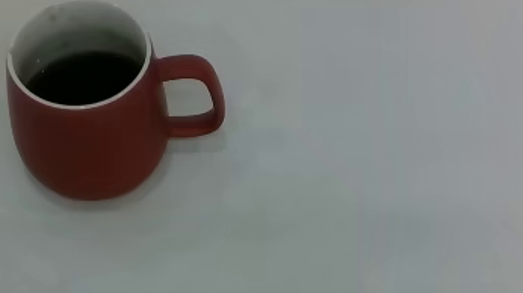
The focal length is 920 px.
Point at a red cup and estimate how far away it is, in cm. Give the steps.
Pixel: (80, 139)
Edge pixels: (43, 10), (155, 166)
Apparent size = √((155 − 43)² + (166 − 10)²) = 192 px
True size ≈ 11.0 cm
Distance from the camera = focal length × true size ÷ apparent size = 920 × 11.0 ÷ 192 = 52.7 cm
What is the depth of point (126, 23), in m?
0.514
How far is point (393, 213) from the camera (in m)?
0.555
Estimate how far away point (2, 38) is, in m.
0.635
